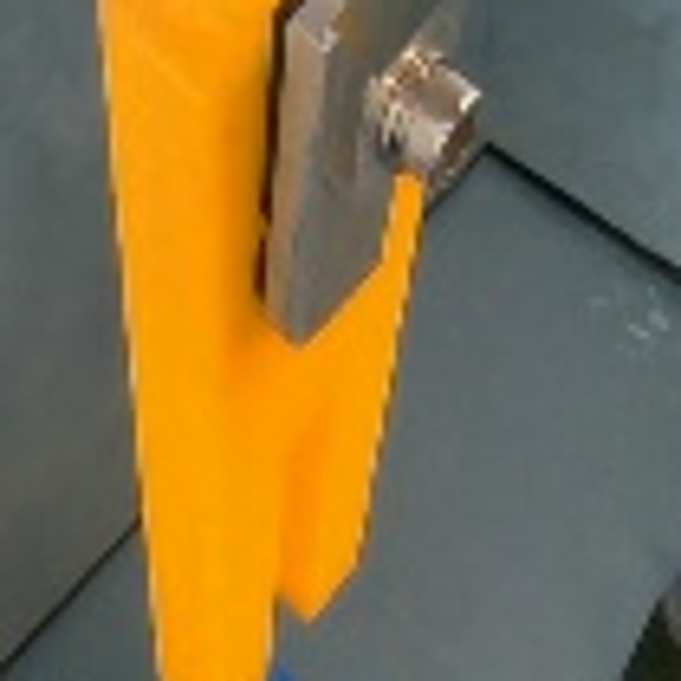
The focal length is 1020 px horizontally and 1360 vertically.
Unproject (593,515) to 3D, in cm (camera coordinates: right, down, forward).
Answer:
(12.5, 6.7, 53.4)

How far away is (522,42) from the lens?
668 mm

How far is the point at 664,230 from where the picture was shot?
63.0 cm

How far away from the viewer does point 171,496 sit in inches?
6.73

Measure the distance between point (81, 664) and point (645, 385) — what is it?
0.33 m

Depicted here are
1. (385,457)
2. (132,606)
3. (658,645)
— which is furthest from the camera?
(385,457)

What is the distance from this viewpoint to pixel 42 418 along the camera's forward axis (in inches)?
18.04

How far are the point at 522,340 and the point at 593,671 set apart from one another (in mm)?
159

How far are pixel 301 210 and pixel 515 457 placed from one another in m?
0.44

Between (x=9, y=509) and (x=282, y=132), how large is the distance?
0.36m

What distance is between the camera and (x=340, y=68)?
11.4 cm

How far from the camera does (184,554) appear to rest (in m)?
0.18

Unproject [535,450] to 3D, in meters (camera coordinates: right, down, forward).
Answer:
(0.100, 0.044, 0.552)

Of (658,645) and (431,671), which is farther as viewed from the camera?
(431,671)

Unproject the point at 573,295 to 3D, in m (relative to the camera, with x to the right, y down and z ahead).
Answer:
(0.132, -0.019, 0.617)

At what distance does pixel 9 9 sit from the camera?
0.46 metres

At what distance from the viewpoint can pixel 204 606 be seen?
0.18m

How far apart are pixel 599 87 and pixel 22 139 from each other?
35.8cm

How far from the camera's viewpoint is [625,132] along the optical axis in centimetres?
64.2

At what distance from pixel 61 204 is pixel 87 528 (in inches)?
4.58

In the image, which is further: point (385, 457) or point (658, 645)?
point (385, 457)

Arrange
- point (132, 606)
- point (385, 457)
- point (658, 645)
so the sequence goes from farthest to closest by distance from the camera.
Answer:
point (385, 457)
point (132, 606)
point (658, 645)
